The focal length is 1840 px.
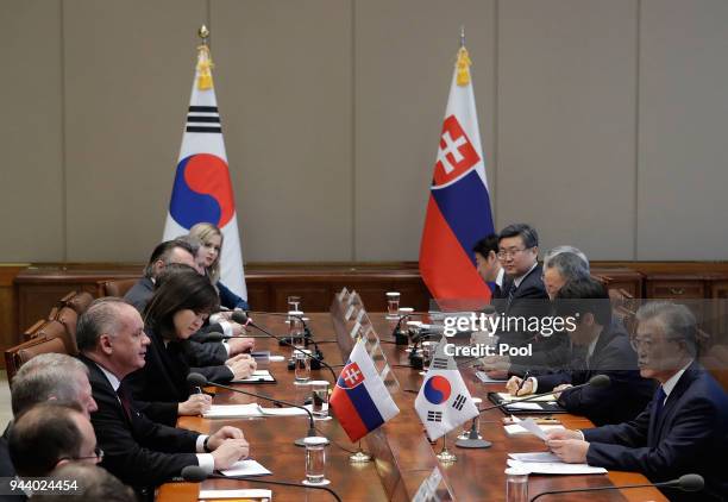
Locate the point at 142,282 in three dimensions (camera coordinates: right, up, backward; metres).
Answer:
(-1.13, -0.16, -9.42)

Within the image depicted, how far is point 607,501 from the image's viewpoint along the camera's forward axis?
515 cm

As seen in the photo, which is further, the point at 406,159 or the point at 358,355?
the point at 406,159

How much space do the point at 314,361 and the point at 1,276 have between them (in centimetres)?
570

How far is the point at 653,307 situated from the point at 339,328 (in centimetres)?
390

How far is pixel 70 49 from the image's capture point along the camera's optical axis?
46.3 feet

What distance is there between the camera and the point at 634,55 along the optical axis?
14588mm

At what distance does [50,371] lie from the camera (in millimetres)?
4908

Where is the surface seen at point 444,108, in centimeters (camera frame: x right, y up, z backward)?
(63, 111, -1443)

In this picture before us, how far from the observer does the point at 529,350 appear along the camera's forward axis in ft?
29.0

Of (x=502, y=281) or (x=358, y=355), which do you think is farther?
(x=502, y=281)

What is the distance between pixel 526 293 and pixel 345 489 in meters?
4.52

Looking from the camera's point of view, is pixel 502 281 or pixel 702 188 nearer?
pixel 502 281

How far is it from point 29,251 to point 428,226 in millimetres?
3136

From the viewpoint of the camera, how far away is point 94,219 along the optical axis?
563 inches

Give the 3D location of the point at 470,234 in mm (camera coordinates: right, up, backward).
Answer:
(768, 116, -13284)

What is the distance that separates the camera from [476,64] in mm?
14454

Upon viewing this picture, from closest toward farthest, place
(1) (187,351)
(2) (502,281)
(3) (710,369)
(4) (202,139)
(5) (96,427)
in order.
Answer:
1. (5) (96,427)
2. (3) (710,369)
3. (1) (187,351)
4. (2) (502,281)
5. (4) (202,139)

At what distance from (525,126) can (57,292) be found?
392 centimetres

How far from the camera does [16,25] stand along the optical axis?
14077 millimetres

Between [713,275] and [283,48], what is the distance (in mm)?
3719

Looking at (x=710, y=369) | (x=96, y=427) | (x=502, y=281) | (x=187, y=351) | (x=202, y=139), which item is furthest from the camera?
(x=202, y=139)

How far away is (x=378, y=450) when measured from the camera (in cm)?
578
